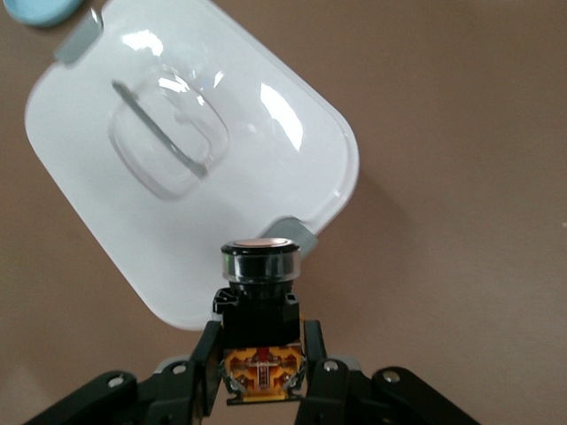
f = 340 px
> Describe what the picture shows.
Black gripper fingers hold a small black and orange part with a round metallic top, above a brown surface with a white lidded container and part of a blue object at the corner.
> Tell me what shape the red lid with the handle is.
The lid is white rather than red, and it is a rectangle with rounded corners.
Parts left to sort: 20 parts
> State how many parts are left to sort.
20 parts
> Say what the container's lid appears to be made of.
It appears to be made of glossy plastic.
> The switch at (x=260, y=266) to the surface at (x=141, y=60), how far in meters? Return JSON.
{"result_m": 0.295}
